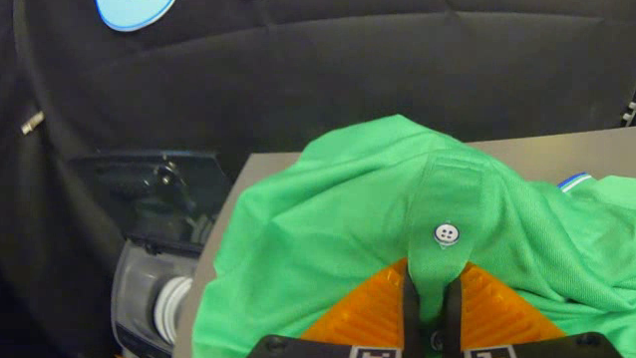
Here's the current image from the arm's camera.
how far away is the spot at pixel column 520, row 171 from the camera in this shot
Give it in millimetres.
The spot at pixel column 520, row 171 sits about 202 millimetres away.
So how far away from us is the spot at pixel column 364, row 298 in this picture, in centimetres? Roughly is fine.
I'd estimate 12 centimetres.
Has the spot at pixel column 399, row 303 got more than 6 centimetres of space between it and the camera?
Yes
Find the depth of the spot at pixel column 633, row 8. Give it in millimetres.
Around 311 millimetres.
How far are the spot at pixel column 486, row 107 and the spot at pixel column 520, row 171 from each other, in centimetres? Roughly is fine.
Close to 44 centimetres.
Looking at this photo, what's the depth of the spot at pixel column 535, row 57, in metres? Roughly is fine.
The depth is 0.46 metres.
